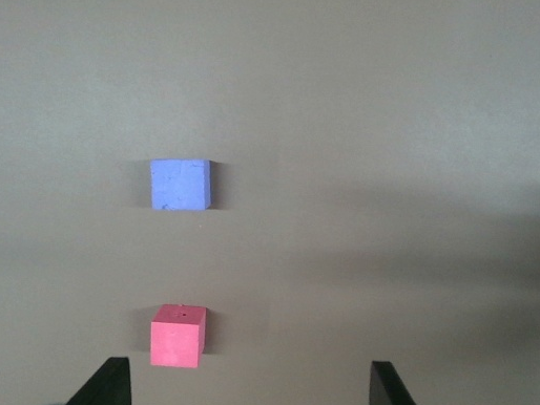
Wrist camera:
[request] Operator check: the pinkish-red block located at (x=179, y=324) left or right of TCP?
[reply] left
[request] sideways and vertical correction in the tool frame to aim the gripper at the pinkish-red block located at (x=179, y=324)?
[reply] left: 0.112 m, then down: 0.086 m
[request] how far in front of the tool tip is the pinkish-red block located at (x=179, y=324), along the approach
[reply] approx. 0.337 m
